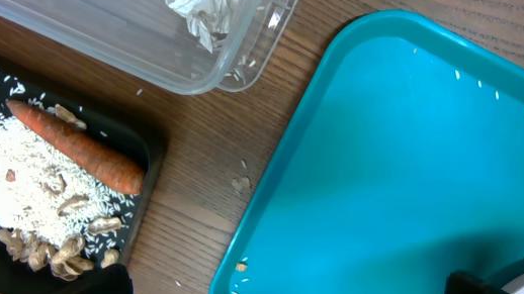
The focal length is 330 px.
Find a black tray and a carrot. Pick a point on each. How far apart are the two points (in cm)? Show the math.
Black tray: at (6, 276), depth ~ 30.5 cm
Carrot: at (104, 164), depth ~ 25.1 cm
Gap in the image plane ~ 16.2 cm
Depth gap = 30.5 - 25.1 = 5.4 cm
Total distance = sqrt(gap in the image plane**2 + depth gap**2) = sqrt(16.2**2 + 5.4**2) = 17.1 cm
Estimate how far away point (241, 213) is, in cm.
28.4
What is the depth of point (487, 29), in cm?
22.9
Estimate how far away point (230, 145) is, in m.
0.27
